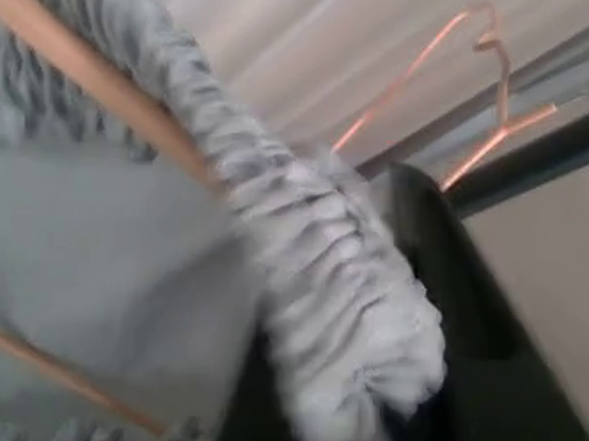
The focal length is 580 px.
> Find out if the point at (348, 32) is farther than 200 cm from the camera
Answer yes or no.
no
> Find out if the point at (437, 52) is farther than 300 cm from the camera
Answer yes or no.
no
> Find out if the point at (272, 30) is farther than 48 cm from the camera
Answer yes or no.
yes
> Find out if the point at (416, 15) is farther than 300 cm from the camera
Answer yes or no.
no
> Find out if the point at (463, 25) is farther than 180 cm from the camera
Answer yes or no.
no
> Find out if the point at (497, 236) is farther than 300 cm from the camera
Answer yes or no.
no
